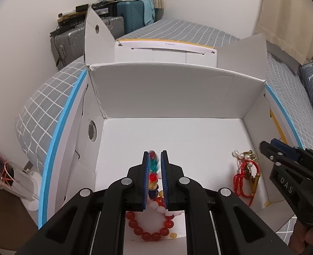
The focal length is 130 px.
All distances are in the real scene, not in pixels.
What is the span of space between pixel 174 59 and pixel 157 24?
28.75 inches

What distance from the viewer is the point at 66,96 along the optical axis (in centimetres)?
28.9

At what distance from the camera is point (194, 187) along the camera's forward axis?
0.226 ft

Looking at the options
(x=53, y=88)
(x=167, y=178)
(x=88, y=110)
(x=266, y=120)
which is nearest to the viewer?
(x=167, y=178)

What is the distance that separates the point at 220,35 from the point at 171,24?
408 millimetres

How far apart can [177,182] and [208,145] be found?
0.187m

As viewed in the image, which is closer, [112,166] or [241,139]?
[112,166]

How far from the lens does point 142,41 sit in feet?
1.158

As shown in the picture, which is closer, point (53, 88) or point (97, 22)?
point (97, 22)

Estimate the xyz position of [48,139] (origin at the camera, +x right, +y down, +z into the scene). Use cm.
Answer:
(-23.5, 2.8, 21.8)

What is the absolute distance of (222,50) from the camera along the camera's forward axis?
34.8 centimetres

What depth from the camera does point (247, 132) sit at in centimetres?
26.3

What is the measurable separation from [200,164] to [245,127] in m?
0.165

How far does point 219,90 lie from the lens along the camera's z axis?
0.216 meters

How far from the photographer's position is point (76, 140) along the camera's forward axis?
0.457 ft

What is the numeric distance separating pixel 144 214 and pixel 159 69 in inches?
8.37

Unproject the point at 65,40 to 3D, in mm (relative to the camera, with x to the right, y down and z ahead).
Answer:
(-441, -417, 431)

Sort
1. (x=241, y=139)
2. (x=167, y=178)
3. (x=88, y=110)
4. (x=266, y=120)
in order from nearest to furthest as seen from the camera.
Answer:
(x=167, y=178) → (x=88, y=110) → (x=266, y=120) → (x=241, y=139)

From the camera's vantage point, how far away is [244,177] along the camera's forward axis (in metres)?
0.201

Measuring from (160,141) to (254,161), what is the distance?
0.191 metres

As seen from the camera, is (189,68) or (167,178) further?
(189,68)

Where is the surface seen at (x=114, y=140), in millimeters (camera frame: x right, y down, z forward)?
(-76, 25, 232)

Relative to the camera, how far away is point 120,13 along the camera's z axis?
641mm
